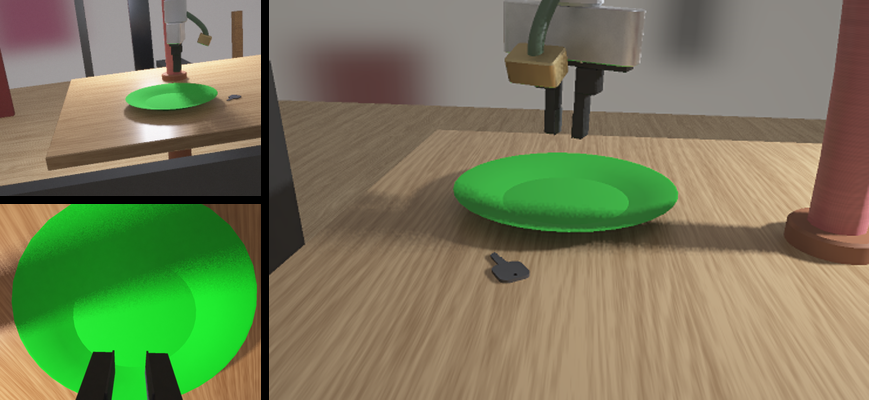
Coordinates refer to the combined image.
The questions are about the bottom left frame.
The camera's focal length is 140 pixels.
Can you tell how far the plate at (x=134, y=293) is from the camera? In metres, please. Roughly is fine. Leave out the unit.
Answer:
0.15
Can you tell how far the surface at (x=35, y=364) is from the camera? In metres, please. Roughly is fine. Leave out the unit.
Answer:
0.20
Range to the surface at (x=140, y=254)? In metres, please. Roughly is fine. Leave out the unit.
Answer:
0.14
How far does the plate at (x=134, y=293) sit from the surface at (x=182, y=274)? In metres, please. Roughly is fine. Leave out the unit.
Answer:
0.05
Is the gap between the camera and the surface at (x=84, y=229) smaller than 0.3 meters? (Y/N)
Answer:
Y.
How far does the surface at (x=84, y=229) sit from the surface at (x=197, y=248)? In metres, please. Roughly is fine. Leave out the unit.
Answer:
0.10
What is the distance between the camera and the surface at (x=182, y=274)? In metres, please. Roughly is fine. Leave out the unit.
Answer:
0.15
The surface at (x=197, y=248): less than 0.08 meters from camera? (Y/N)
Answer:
N.
